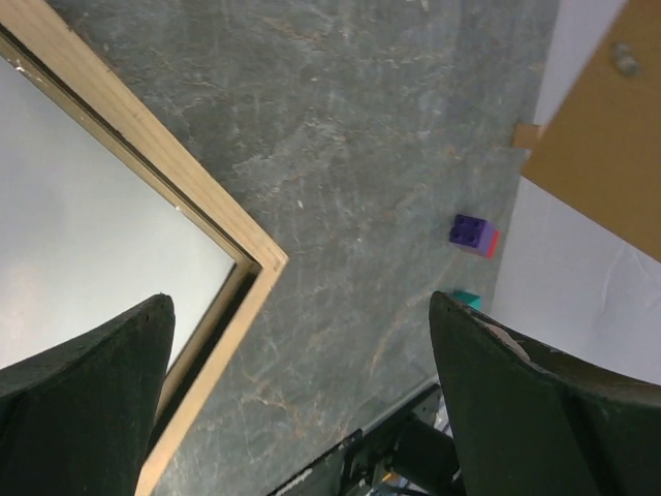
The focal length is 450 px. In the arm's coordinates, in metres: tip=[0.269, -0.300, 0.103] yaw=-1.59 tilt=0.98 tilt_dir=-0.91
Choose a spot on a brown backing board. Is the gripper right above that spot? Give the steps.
Brown backing board: at (634, 155)
Where the gripper would land: (155, 250)
Offset right in the picture: about 0.247 m
Offset up in the picture: about 0.030 m
Picture right, in the arm's axes = (cos(yaw), sin(yaw)) = (cos(-1.59), sin(-1.59)) = (-0.019, -1.000)
Picture up, in the arm's axes = (-sin(yaw), cos(yaw)) = (1.000, -0.019)
Move = offset right * picture right + offset up * picture up = 0.247 * (-0.019, -1.000) + 0.030 * (1.000, -0.019) = (0.025, -0.248) m
New position = tip + move = (0.269, -0.300) + (0.025, -0.248) = (0.294, -0.548) m
Length of the move = sqrt(0.025^2 + (-0.248)^2) = 0.249 m
Lined up (within 0.02 m)? 0.249 >= 0.02, so no
